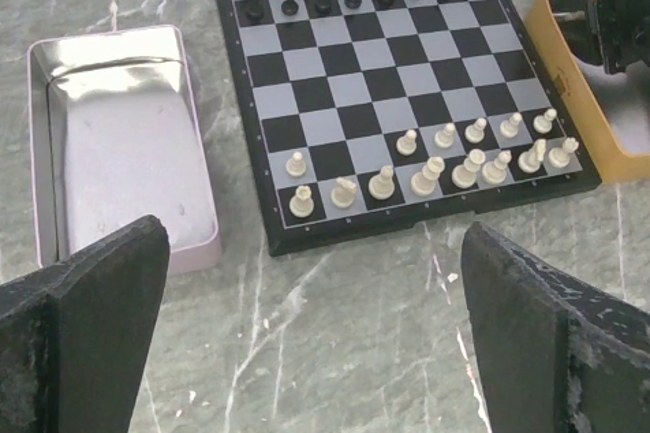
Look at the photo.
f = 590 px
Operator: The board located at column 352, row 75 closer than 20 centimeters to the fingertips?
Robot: No
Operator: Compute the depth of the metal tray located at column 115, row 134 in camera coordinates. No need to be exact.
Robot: Close to 47 centimeters.
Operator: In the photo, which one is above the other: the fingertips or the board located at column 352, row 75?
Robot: In the photo, the board located at column 352, row 75 is above the fingertips.
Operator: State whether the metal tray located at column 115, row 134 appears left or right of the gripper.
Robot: Left.
